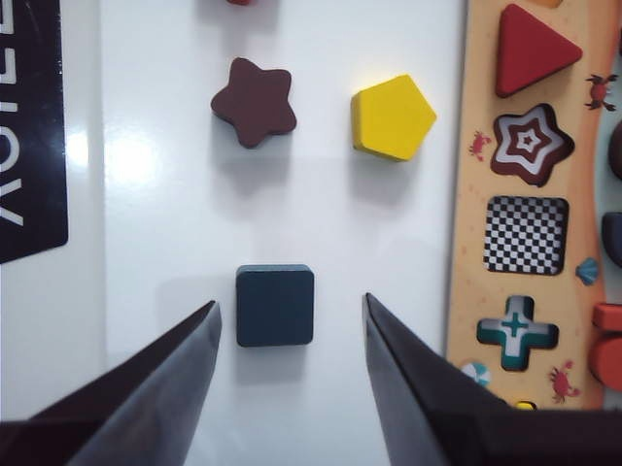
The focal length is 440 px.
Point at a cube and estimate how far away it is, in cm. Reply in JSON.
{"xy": [274, 306], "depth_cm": 19.1}
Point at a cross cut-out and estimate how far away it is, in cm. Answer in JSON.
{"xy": [517, 333], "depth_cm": 21.6}
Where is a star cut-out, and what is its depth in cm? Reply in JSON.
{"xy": [527, 145], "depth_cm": 20.4}
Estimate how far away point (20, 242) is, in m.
0.184
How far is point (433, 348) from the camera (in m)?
0.221
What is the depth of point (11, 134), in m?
0.177
